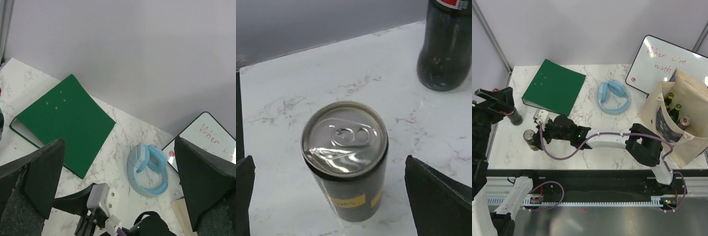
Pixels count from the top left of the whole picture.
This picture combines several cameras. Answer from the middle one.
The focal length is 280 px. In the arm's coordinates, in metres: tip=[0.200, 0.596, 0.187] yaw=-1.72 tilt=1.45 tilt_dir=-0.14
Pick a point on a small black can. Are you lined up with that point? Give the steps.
Small black can: pixel (344, 162)
Spot straight below the gripper: (335, 187)
Offset right in the image: about 0.006 m
Offset up in the image: about 0.012 m
Image right, in the arm's axes = (cos(yaw), sin(yaw)) = (cos(-1.72), sin(-1.72)) = (-0.149, -0.989)
Image up, in the arm's axes = (-sin(yaw), cos(yaw)) = (0.989, -0.149)
Move = offset right * image right + offset up * image up = 0.006 * (-0.149, -0.989) + 0.012 * (0.989, -0.149) = (0.011, -0.008) m
Target = tip + move = (0.200, 0.596) + (0.011, -0.008) = (0.211, 0.588) m
Distance to move = sqrt(0.011^2 + (-0.008)^2) = 0.014 m
Lined up (within 0.02 m)? 0.014 < 0.02, so yes
